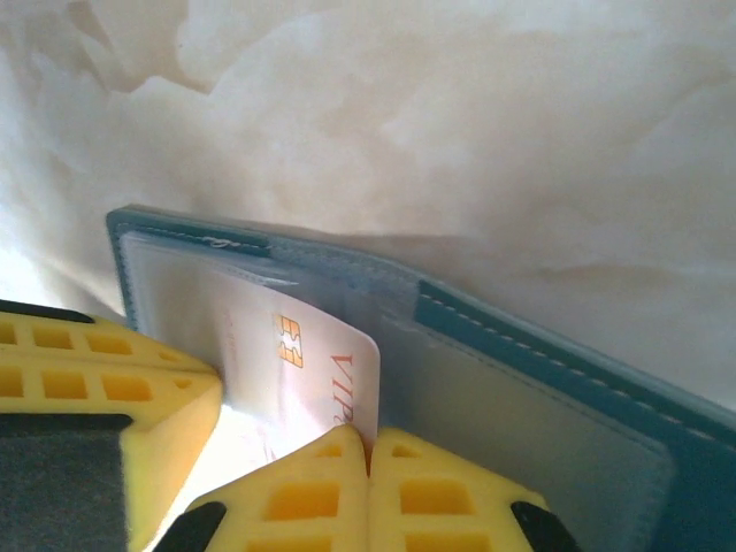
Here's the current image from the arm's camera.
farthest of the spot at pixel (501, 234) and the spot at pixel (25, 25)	spot at pixel (25, 25)
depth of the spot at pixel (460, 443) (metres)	0.099
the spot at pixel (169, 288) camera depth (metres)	0.128
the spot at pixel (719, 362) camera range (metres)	0.075
